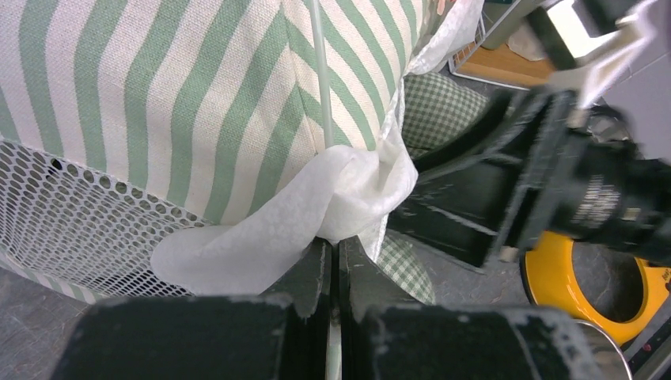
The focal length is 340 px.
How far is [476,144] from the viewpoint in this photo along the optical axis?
175 mm

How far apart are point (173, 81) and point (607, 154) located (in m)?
0.214

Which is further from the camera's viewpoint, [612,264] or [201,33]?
[612,264]

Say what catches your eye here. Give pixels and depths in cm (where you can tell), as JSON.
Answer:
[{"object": "white mesh", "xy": [70, 207]}, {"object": "thin white pole", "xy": [320, 71], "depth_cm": 12.6}, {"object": "tent", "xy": [159, 79], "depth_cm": 11.3}]

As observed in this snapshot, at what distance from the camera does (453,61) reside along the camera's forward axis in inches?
21.40

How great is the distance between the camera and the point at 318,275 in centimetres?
9.0

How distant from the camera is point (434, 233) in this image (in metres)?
0.196

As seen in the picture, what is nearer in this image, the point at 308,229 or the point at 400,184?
the point at 308,229

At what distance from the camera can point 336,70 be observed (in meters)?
0.133

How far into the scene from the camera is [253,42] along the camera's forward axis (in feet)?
0.387

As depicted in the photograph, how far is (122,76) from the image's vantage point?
11.1 centimetres

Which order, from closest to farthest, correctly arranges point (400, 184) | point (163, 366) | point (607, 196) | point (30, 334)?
point (163, 366), point (400, 184), point (607, 196), point (30, 334)

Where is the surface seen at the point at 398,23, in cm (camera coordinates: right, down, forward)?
(2.8, -8.0, 16.3)

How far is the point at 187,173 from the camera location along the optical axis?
0.136 metres

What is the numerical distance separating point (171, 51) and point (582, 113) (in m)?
0.180

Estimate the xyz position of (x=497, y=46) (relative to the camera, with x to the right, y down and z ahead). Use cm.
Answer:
(26.3, -24.3, 57.1)

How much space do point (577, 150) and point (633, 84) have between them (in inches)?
26.32

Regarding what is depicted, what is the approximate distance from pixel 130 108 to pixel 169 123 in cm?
1.3
